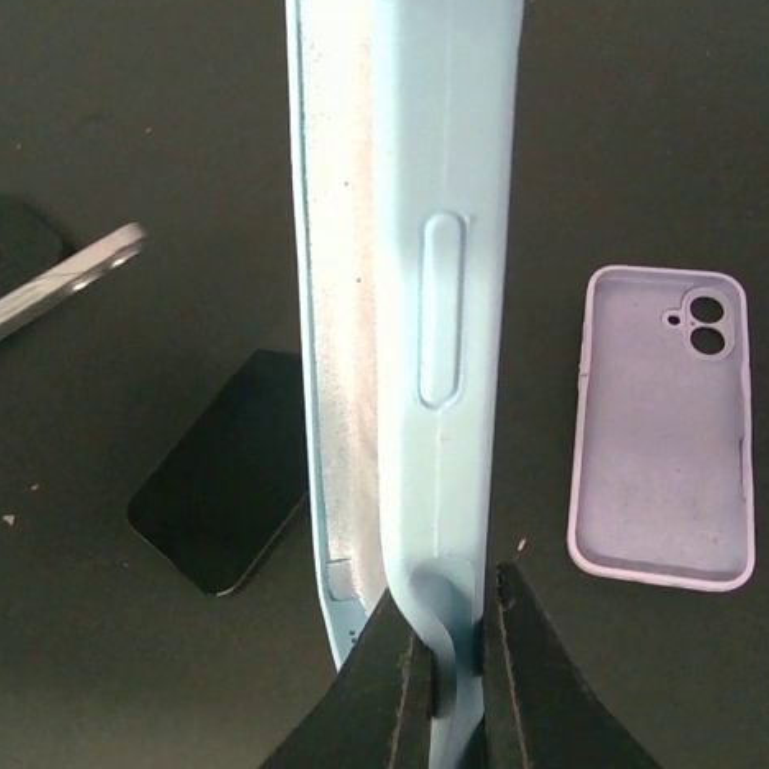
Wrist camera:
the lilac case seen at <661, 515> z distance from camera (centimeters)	28
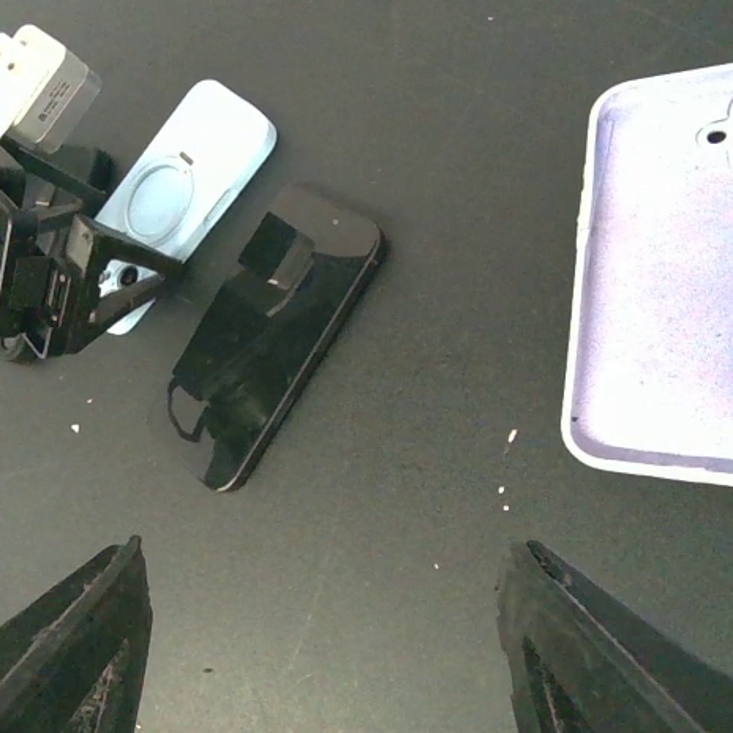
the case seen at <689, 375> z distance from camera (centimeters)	21
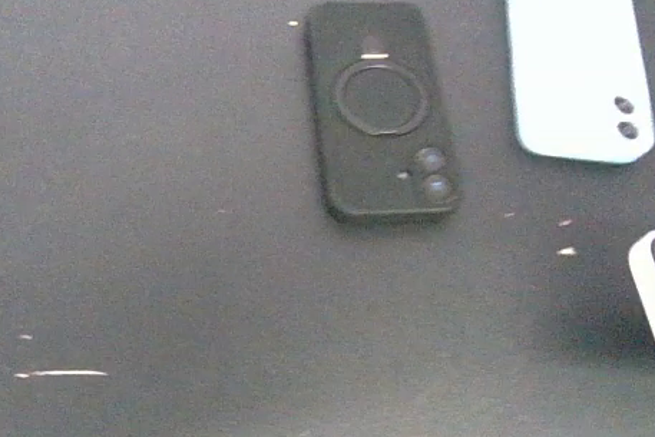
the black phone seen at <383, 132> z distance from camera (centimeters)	32
